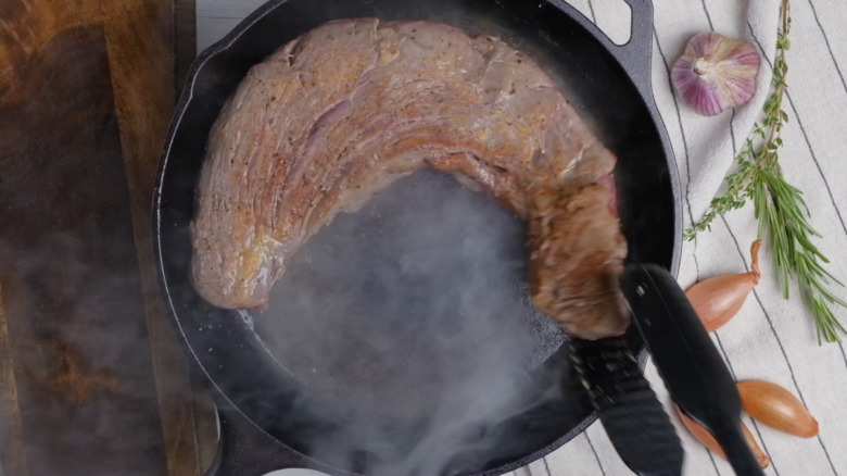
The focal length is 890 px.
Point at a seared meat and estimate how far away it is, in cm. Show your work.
Location: (390, 134)
Endpoints: (211, 143), (608, 173)
Apparent span = √((608 − 211)² + (173 − 143)²) = 398 px
Real span ≈ 21.8 cm
Depth = focal length × real span / apparent span = 890 × 21.8 / 398 = 48.7 cm
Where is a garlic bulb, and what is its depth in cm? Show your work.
Location: (716, 73)
Endpoints: (675, 87), (758, 58)
Apparent span = √((758 − 675)² + (87 − 58)²) = 88 px
Real span ≈ 5.3 cm
Depth = focal length × real span / apparent span = 890 × 5.3 / 88 = 53.6 cm
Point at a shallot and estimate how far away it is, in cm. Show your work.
Location: (713, 442)
Endpoints: (677, 413), (770, 460)
Apparent span = √((770 − 677)² + (460 − 413)²) = 104 px
Real span ≈ 6.8 cm
Depth = focal length × real span / apparent span = 890 × 6.8 / 104 = 58.2 cm
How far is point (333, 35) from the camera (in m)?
0.48
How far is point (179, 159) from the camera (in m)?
0.51
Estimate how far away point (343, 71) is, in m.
0.48
